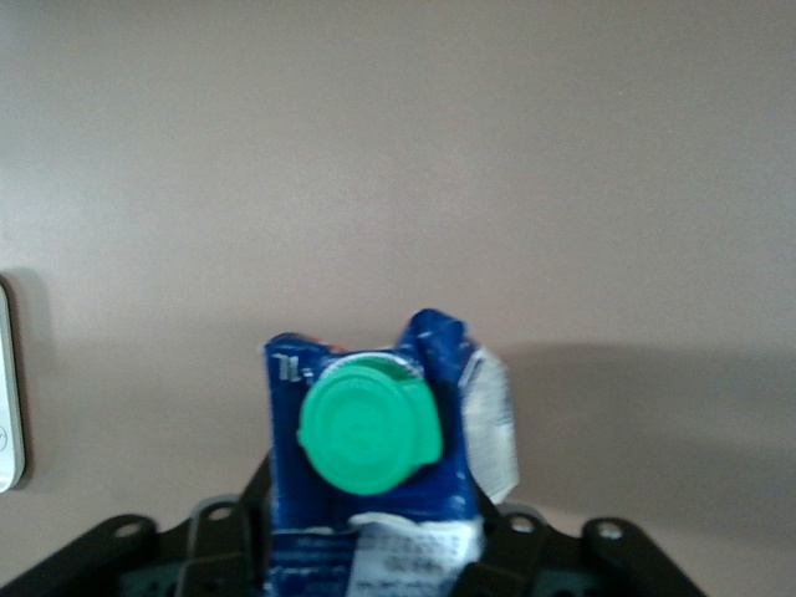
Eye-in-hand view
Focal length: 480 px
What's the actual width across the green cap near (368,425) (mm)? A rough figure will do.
31 mm
